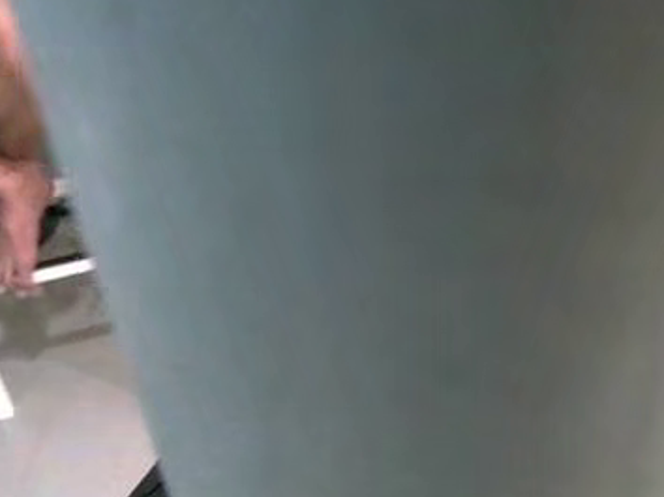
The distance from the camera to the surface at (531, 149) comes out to 0.040 metres.
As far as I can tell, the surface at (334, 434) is 0.051 metres from the camera.
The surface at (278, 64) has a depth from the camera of 0.040 metres.
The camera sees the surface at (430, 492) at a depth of 0.052 metres.
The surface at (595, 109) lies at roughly 0.040 metres from the camera.
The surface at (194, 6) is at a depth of 0.040 metres.
